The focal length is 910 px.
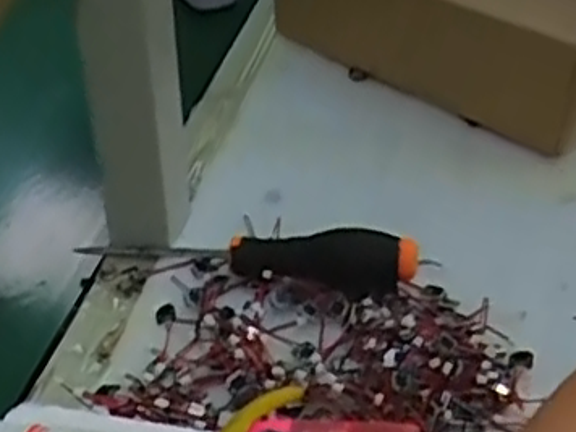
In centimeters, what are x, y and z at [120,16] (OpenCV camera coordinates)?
(-8.2, -9.7, 44.7)

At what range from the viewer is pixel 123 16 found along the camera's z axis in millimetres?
447

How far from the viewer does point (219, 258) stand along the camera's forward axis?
0.519m

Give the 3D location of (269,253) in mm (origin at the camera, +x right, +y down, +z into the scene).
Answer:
(-10, 21, 505)

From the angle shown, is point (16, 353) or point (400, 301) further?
point (16, 353)

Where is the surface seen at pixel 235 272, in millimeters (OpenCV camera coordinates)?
(-30, 32, 514)

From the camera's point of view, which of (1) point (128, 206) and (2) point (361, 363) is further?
(1) point (128, 206)

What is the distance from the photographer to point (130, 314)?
1.631ft

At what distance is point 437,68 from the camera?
66.6 centimetres

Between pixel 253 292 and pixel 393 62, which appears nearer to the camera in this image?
pixel 253 292

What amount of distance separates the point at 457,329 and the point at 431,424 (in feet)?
0.216

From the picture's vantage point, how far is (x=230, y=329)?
478 millimetres

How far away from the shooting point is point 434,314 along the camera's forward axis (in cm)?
48.9

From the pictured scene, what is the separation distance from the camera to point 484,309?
488 millimetres

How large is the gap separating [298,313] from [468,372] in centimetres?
9.5

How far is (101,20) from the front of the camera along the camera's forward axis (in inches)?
17.79

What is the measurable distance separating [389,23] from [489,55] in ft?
0.253

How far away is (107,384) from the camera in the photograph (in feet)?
1.511

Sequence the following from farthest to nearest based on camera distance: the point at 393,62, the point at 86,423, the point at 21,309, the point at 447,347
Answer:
the point at 393,62 → the point at 21,309 → the point at 447,347 → the point at 86,423

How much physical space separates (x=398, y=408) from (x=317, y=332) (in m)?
0.074

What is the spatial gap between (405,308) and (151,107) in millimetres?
173

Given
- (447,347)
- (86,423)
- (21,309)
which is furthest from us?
(21,309)

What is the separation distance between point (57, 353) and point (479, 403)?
0.222 metres
